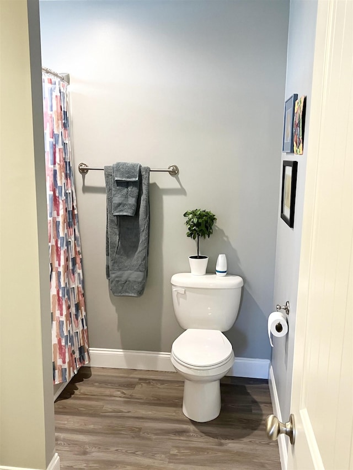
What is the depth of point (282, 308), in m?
2.220
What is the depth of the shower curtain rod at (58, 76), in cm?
277.0
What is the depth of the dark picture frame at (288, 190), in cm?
230.3
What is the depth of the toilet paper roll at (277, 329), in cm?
221.9
